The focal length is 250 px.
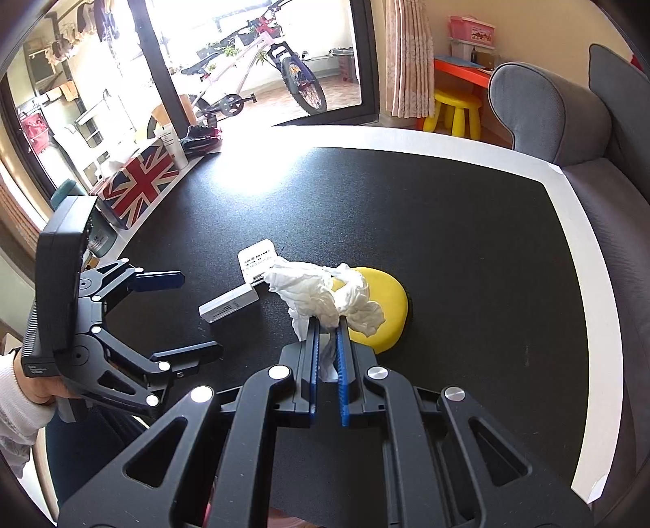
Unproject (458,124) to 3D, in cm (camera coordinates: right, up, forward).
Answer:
(68.7, 71.0, 100.4)

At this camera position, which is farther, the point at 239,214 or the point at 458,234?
the point at 239,214

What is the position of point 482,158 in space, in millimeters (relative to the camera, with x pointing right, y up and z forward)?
(253, 167, 315)

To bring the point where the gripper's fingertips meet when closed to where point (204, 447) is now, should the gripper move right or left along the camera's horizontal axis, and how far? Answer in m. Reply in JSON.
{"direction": "left", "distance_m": 0.034}

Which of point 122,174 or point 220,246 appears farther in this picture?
point 122,174

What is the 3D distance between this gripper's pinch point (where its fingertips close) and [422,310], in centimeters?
10.6

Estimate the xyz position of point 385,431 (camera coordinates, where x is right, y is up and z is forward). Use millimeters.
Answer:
(18, -50, 60)

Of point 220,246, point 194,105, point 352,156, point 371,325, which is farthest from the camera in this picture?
point 194,105

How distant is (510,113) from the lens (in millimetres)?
374

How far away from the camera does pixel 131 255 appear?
306 mm

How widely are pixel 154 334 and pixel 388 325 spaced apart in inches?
9.39

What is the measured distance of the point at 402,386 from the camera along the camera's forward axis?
7.2cm

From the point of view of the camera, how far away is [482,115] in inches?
43.39

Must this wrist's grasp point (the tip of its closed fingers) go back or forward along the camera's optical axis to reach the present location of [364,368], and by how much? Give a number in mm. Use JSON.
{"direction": "back", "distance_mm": 44}

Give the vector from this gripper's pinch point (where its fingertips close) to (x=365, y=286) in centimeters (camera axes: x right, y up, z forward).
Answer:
(2.1, 2.5, 0.1)

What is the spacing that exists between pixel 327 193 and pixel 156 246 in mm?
256

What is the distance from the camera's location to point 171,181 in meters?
0.421

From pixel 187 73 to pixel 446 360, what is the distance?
68.06 inches

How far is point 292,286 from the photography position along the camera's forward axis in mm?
119

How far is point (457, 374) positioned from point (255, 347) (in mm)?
167

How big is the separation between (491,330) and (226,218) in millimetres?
324

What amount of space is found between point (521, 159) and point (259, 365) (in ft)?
1.619

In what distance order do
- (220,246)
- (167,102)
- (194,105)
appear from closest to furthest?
(220,246) < (167,102) < (194,105)

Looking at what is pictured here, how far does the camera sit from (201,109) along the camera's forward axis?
1.199 metres

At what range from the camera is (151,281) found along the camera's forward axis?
7.72 inches

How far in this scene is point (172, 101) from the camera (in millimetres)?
895

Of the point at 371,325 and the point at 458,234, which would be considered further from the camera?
the point at 458,234
